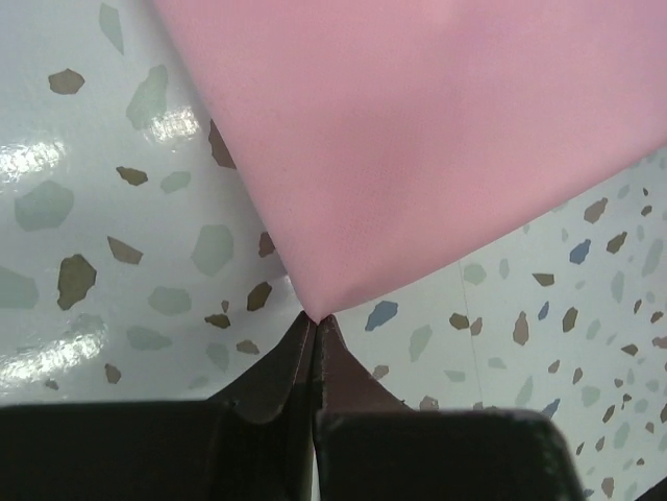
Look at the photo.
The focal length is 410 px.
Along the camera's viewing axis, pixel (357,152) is 14.7 cm out.
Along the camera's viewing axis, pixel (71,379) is 15.1 cm out.
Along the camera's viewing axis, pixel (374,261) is 14.7 cm out.
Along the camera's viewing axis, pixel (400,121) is 15.2 cm out.
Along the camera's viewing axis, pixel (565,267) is 23.9 cm out.
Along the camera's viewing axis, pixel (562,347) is 25.0 cm out.
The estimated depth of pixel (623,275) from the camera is 26.0 cm.
